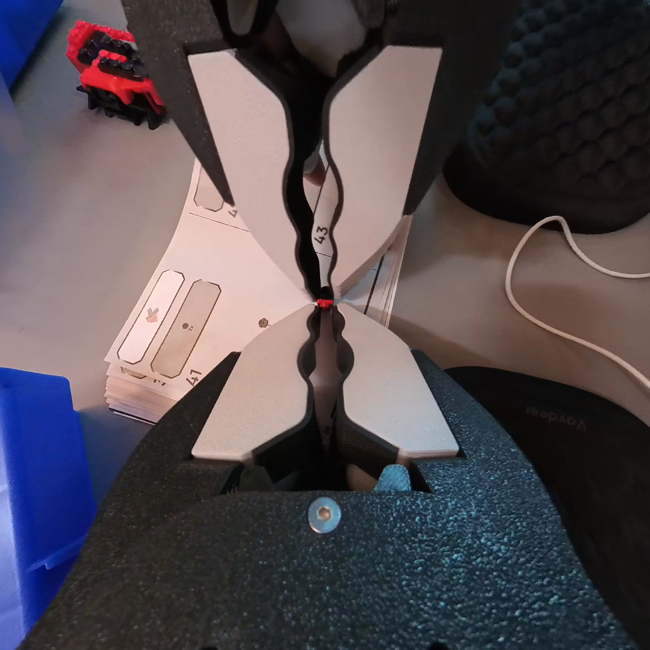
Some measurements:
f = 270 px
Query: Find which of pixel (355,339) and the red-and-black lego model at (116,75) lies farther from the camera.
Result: the red-and-black lego model at (116,75)
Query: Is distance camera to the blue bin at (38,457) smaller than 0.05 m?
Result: no
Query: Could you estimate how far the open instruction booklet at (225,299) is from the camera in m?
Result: 0.152 m
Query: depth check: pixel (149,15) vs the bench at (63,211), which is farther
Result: the bench at (63,211)
